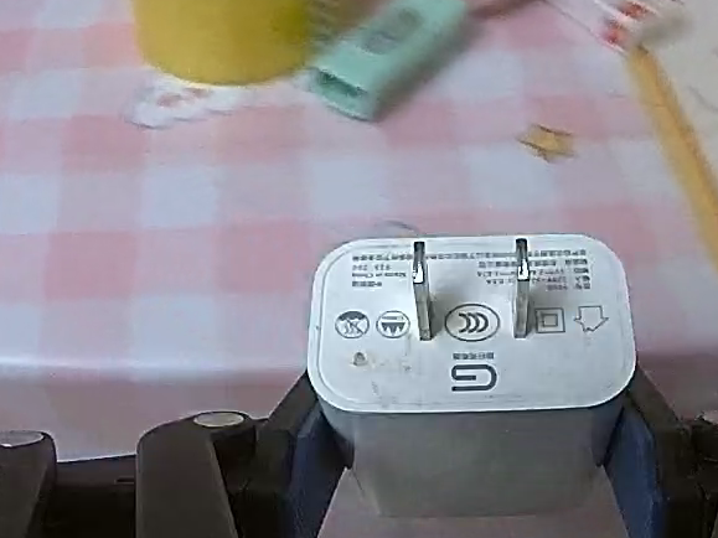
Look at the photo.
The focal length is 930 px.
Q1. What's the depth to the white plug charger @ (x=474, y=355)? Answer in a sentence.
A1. As far as I can tell, the white plug charger @ (x=474, y=355) is 0.115m from the camera.

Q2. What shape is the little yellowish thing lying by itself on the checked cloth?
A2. Star-shaped

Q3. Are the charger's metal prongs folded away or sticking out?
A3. The metal prongs are sticking out.

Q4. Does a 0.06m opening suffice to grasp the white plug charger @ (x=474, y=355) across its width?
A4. yes

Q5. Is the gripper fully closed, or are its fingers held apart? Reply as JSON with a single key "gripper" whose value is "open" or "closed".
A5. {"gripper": "open"}

